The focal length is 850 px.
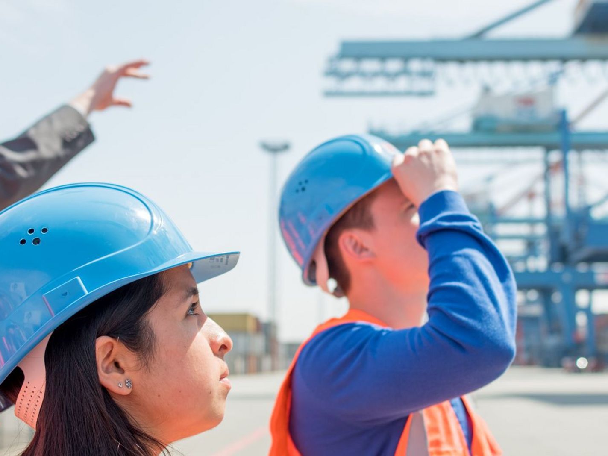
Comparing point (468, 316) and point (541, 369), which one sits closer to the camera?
point (468, 316)

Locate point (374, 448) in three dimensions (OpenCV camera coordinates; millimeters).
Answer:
(152, 477, 1841)

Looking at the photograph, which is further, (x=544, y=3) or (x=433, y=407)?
(x=544, y=3)

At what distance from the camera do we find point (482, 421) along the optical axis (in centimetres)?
209

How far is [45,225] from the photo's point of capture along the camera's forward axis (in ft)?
4.83

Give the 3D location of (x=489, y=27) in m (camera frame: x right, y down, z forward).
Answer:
(7.30, -7.87, 33.81)

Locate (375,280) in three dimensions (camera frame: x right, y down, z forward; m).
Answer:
(0.18, 0.13, 2.11)

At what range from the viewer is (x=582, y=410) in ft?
43.9

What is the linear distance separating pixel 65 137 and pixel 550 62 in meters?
34.7

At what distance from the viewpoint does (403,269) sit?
208 centimetres

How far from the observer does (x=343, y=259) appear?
2200mm

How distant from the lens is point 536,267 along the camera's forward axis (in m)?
63.4

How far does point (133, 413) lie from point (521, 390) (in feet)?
66.0

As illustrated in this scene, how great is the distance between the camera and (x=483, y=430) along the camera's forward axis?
2010 millimetres

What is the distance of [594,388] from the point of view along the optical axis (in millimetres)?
21441

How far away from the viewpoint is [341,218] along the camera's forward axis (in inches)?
87.0

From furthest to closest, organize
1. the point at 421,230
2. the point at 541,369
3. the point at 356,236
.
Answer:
the point at 541,369, the point at 356,236, the point at 421,230

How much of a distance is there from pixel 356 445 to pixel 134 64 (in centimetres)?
136

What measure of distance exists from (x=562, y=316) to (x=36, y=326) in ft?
196

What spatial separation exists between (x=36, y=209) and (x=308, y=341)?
2.48 feet

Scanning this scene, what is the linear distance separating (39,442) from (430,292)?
80 centimetres

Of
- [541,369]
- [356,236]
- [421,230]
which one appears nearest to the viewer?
[421,230]

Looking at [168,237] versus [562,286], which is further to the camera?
[562,286]
